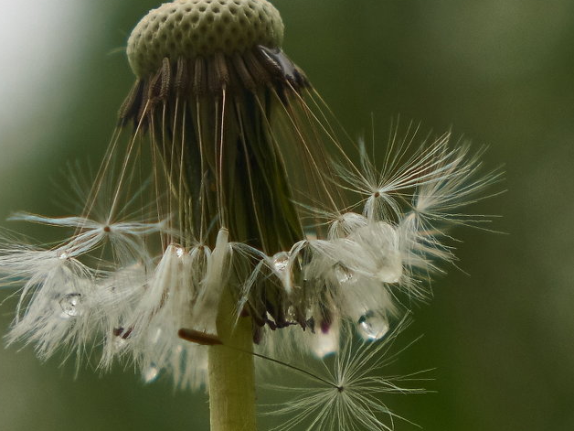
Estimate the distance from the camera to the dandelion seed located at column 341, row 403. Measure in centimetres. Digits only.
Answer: 8.1
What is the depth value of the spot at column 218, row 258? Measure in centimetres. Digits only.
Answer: 6.9
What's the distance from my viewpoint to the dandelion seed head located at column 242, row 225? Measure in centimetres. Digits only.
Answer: 7.2
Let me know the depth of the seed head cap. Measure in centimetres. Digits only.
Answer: 6.9
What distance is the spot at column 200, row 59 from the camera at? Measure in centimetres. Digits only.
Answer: 7.0
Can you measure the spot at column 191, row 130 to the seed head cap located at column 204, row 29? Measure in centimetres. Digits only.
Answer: 0.6
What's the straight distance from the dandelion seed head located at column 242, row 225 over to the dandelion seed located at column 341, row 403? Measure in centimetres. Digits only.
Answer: 1.6
